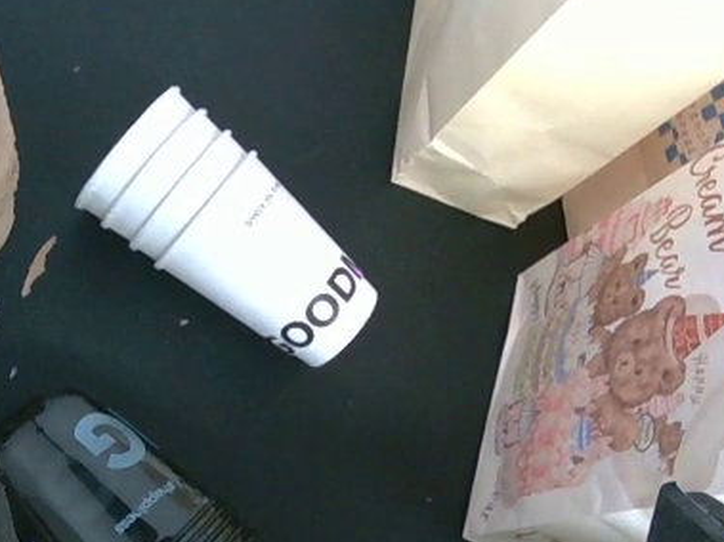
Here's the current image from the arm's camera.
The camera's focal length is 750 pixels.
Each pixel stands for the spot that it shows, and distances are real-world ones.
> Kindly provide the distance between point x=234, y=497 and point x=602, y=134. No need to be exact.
~318 millimeters
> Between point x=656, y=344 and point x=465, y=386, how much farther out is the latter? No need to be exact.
~122 millimeters
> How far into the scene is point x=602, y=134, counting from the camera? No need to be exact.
~486 millimeters
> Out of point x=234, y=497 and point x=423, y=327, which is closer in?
point x=234, y=497
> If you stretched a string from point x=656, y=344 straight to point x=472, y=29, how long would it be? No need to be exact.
~235 millimeters
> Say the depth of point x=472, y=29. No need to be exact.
~496 millimeters
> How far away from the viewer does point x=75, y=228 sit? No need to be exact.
~431 millimeters
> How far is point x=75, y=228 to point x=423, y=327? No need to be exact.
~237 millimeters
